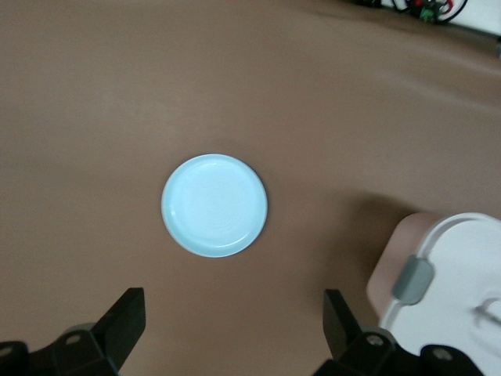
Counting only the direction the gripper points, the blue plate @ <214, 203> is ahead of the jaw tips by 391 millimetres.
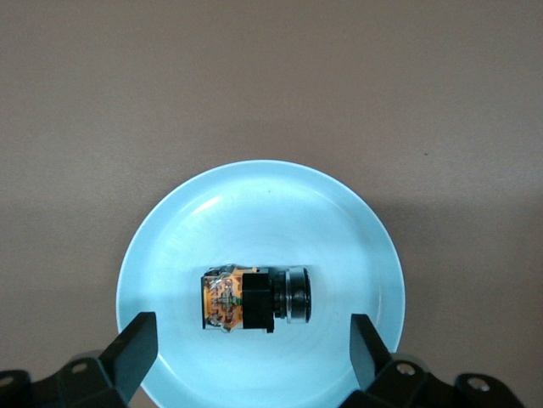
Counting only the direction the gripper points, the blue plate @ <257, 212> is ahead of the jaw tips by 64 millimetres.
